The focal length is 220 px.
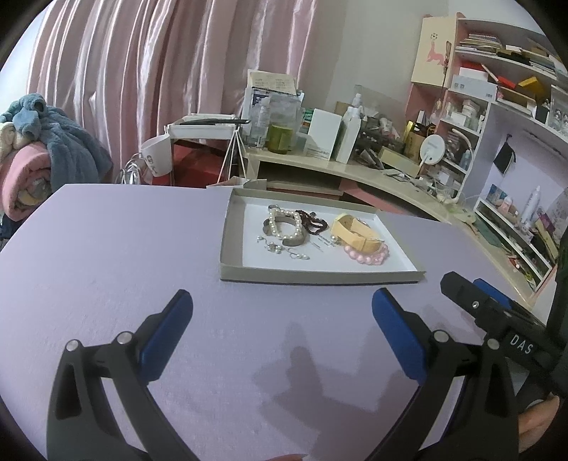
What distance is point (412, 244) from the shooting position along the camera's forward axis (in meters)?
0.396

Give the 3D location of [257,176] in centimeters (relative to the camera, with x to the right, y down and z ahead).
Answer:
(-8.8, -19.4, 74.1)

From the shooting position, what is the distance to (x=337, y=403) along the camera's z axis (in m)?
0.144

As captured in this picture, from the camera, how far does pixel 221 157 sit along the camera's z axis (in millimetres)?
769

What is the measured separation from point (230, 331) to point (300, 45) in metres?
1.085

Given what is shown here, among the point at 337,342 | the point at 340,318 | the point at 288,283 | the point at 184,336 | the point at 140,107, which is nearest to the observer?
the point at 184,336

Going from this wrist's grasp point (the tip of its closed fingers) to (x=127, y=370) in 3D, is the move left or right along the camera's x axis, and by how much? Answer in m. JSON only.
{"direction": "left", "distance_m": 0.051}

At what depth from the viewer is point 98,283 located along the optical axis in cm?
18.2

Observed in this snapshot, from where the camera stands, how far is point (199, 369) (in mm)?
150

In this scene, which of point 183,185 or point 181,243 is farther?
point 183,185

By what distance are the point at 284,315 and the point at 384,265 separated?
0.196 m

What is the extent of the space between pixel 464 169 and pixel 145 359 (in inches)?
46.26

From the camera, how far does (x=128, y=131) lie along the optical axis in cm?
75.8

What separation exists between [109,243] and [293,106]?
718mm

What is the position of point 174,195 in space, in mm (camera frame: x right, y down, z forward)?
(-202, -69, 367)

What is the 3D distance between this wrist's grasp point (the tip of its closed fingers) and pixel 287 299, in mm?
113

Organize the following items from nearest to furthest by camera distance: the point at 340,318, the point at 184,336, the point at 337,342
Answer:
the point at 184,336 → the point at 337,342 → the point at 340,318

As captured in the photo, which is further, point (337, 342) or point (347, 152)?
point (347, 152)

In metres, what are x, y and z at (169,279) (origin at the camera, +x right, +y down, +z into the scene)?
(-0.129, 0.054, 0.221)

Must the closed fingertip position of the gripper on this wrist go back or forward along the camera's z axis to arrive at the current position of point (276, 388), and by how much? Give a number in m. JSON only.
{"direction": "forward", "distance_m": 0.020}

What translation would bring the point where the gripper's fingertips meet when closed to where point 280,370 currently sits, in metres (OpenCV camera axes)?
(-0.002, 0.088, 0.036)

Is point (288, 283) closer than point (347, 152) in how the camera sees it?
Yes

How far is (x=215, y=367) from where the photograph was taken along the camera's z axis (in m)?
0.155

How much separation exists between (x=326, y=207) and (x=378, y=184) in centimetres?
44.3

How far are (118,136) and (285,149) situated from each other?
820 mm

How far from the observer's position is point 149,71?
603mm

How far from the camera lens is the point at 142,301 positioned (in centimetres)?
18.7
